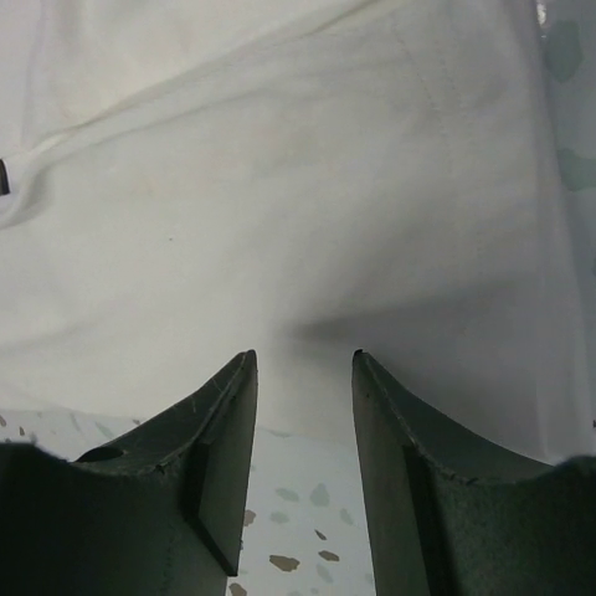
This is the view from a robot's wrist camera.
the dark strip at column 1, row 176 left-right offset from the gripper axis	left by 13 centimeters
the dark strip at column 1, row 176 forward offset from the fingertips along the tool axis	10 centimeters
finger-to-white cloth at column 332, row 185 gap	5 centimeters
